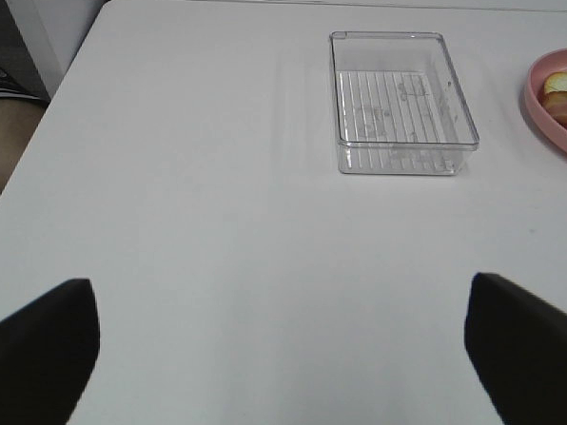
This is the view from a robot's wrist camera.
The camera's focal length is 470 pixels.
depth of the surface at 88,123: 51.3 cm
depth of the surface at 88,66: 57.3 cm
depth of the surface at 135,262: 40.9 cm
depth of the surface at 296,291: 39.6 cm
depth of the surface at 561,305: 39.6 cm
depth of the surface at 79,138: 49.8 cm
